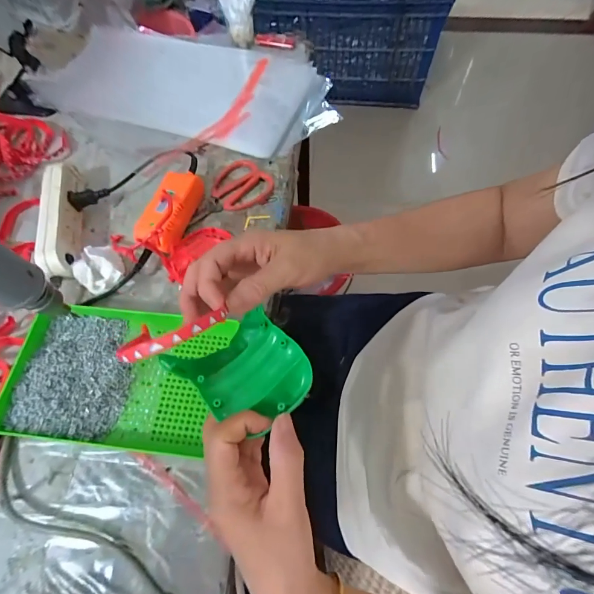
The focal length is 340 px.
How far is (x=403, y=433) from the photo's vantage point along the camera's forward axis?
34.5 centimetres

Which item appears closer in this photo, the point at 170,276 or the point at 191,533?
the point at 191,533

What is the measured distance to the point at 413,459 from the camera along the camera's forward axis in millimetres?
328

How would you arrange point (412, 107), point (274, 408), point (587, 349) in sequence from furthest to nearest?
point (412, 107) → point (274, 408) → point (587, 349)

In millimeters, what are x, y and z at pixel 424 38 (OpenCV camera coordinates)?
(461, -931, 1243)

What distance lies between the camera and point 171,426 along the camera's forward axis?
1.214 ft

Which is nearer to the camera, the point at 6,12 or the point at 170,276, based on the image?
the point at 170,276

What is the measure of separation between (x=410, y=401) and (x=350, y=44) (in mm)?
1533

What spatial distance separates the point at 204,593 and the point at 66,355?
0.29m

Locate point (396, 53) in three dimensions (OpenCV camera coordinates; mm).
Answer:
(391, -960, 1357)

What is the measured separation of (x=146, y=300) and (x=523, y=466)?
42.0 centimetres

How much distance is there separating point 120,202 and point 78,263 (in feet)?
0.44

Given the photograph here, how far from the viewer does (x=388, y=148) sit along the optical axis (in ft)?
5.66

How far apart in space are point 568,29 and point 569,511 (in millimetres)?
2500

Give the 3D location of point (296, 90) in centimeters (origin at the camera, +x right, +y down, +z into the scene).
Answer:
(-0.2, -39.6, 66.1)

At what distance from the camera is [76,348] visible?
0.40m

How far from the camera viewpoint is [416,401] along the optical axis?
343 mm

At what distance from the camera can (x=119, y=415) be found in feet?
1.23

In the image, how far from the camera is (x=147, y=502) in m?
0.35

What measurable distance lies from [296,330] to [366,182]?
5.085ft

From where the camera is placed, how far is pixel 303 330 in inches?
18.36

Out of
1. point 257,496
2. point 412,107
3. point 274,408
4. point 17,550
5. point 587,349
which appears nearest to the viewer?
point 587,349

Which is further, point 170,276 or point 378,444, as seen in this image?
point 170,276
